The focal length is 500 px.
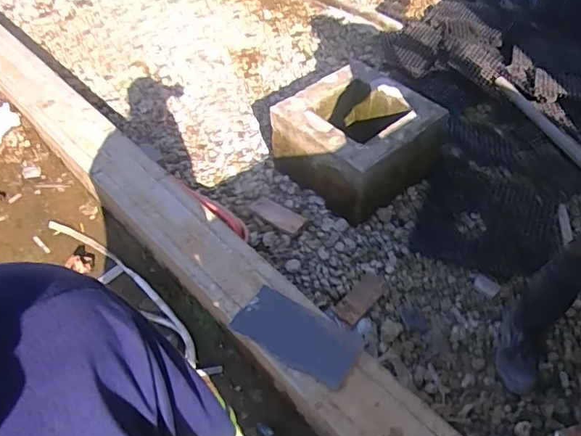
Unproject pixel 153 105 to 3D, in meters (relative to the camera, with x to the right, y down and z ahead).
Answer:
(-0.671, -0.551, 2.542)

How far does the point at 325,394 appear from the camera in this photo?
1251 mm

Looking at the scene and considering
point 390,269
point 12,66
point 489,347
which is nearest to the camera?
point 489,347

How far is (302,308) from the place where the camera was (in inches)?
56.81

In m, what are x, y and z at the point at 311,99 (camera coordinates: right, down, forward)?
(0.085, -0.465, 1.991)

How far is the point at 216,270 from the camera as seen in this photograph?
155.4 cm

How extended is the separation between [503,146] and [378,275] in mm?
925

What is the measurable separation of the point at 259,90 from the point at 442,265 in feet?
4.50

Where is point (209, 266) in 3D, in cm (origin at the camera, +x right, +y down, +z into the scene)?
(-25.0, 15.2, 156.7)

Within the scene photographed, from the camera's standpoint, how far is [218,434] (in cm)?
40.7

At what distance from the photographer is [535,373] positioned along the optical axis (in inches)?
56.69

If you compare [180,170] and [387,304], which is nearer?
[387,304]

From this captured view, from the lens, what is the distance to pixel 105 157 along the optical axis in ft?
6.32

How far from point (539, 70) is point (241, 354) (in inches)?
73.97

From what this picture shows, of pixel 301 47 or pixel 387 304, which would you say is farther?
pixel 301 47

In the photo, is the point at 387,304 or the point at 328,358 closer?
the point at 328,358

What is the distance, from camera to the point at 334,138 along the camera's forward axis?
6.038 feet

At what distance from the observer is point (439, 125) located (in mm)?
1882

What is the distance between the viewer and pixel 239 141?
7.598ft

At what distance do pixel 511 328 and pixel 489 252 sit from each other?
0.36 m

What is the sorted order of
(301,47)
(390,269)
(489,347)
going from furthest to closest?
(301,47) > (390,269) > (489,347)

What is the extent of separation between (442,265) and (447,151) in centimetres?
64.9

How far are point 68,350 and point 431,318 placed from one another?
1583 millimetres
